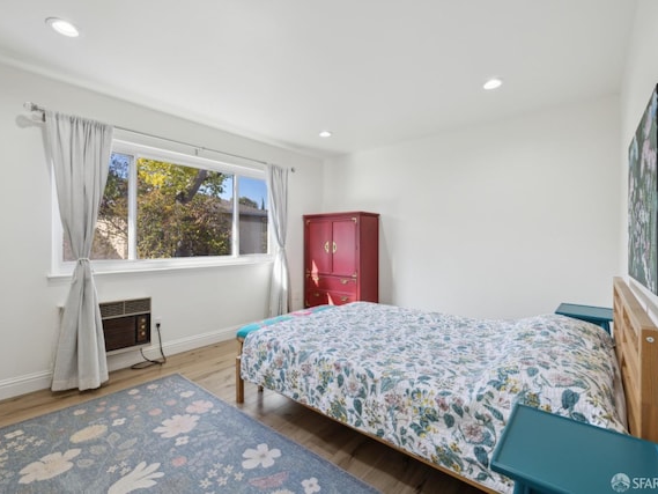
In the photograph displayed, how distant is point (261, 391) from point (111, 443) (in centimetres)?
103

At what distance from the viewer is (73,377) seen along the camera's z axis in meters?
2.63

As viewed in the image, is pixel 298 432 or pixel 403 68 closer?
pixel 298 432

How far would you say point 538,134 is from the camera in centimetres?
346

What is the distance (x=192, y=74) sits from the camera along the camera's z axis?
2.61 metres

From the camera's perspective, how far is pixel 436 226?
414cm

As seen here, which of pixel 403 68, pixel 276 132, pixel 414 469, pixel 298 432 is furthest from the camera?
pixel 276 132

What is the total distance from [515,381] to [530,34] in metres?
2.11

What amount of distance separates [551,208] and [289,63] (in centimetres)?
285

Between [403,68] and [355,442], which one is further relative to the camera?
[403,68]

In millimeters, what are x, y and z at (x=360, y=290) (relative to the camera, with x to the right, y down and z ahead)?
(389, 556, 4237)

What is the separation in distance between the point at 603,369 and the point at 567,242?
87.0 inches

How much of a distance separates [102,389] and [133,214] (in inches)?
62.5

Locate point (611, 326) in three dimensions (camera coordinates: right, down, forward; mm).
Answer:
(2324, 658, 2825)

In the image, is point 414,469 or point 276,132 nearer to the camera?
point 414,469

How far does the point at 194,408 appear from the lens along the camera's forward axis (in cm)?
236

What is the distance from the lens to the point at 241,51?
7.54 ft

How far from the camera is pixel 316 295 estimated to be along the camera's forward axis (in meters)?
4.73

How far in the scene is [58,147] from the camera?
8.51ft

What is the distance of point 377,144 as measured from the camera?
4514mm

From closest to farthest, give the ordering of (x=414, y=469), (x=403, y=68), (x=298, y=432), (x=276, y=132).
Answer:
(x=414, y=469), (x=298, y=432), (x=403, y=68), (x=276, y=132)

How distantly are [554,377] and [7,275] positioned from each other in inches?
138

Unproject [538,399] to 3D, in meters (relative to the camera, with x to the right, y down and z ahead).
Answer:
(0.82, 0.60, 1.34)
